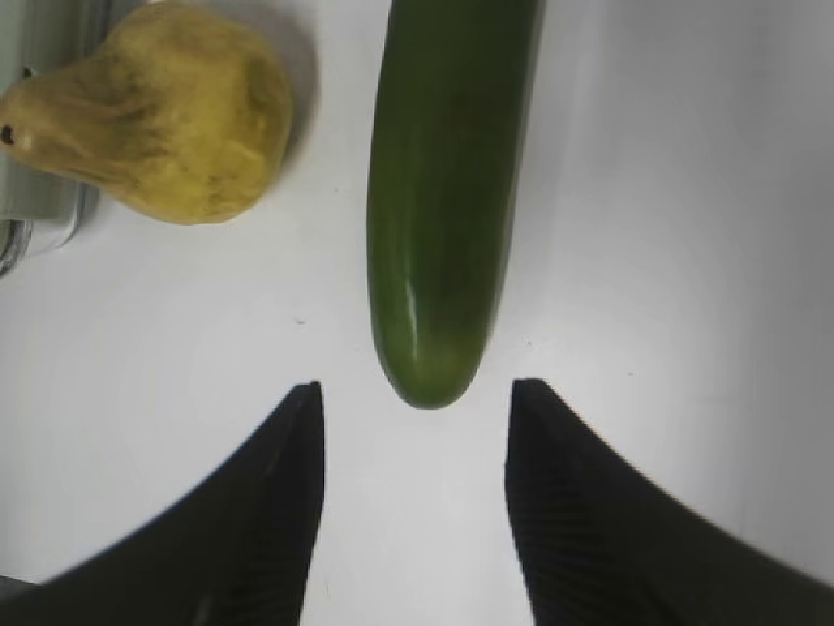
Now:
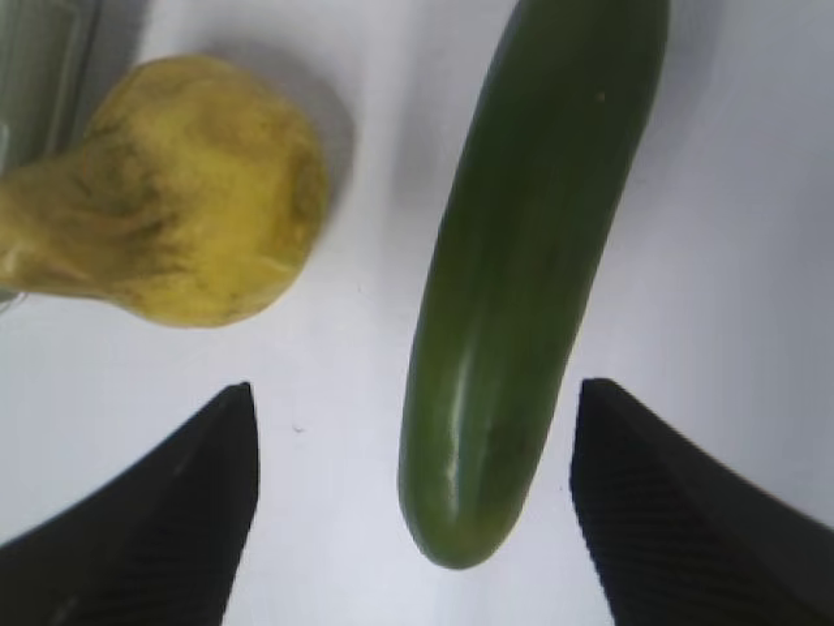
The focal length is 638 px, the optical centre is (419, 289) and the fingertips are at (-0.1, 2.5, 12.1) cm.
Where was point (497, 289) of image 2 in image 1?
[426, 140]
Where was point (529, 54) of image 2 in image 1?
out of view
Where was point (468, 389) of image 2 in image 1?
[414, 232]
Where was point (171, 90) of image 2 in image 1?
[150, 18]
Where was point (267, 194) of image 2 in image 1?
[227, 86]
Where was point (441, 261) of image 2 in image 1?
[377, 130]
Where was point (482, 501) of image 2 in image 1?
[440, 334]
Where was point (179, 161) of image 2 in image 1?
[154, 64]
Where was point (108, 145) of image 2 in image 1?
[100, 57]
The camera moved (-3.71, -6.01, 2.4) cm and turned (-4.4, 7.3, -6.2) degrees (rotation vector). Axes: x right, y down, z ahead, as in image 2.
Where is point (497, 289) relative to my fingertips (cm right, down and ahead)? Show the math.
In image 1: (426, 140)
Lens distortion: small
Without the rotation = (426, 140) rotated by (4.4, -7.3, 6.2) degrees = (363, 84)
Shift in y = 84 - 289 = -205 px
Pixels from centre = 84 - 289 = -205 px
Depth = (focal length * move down - pixels from centre * move ahead) / shift = (638 * (-6.01) - (-205) * 2.4) / (-205) = (-3834.38 - (-492)) / (-205) = -3342.38 / (-205) = 16.3 cm
Right of the camera = (x - centre x) * depth / focal length = (497 - 419) * 16.3 / 638 = 2.0 cm
Down from the camera = (y - centre y) * depth / focal length = (289 - 289) * 16.3 / 638 = 0.0 cm
Offset = (right, down, depth) - fingertips = (2.0, 0.0, 16.3) - (-0.1, 2.5, 12.1) = (2.1, -2.5, 4.2) cm
Would closing now pinch that exact spot? no
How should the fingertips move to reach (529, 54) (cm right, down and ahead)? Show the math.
In image 1: out of view, so can't triangulate
Depth by eye ~ 15.5 cm
Right of the camera = (x - centre x) * depth / focal length = (529 - 419) * 15.5 / 638 = 2.7 cm
Down from the camera = (y - centre y) * depth / focal length = (54 - 289) * 15.5 / 638 = -5.7 cm
Offset = (right, down, depth) - fingertips = (2.7, -5.7, 15.5) - (-0.1, 2.5, 12.1) = (2.8, -8.2, 3.4) cm
Would closing now pinch that exact spot? no
